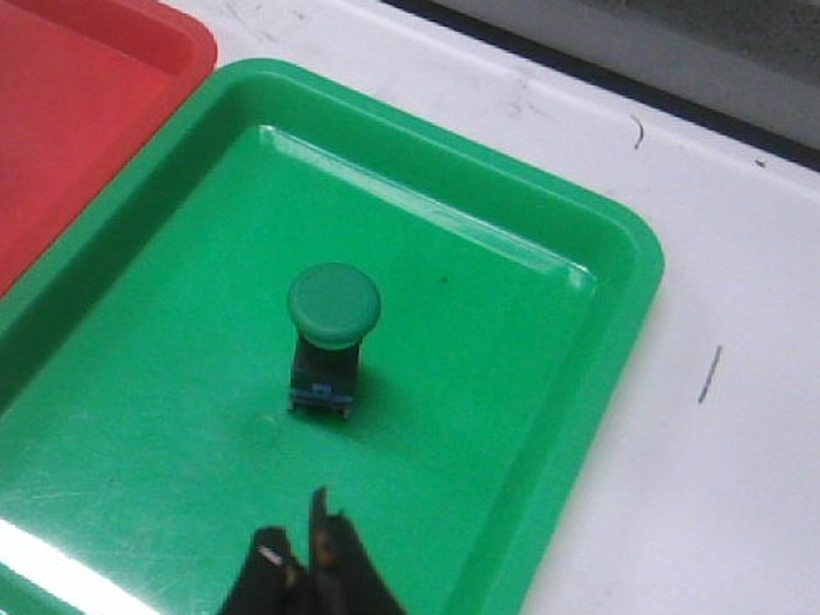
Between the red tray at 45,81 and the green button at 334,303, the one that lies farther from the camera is the red tray.
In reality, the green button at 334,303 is 3.6 centimetres wide.
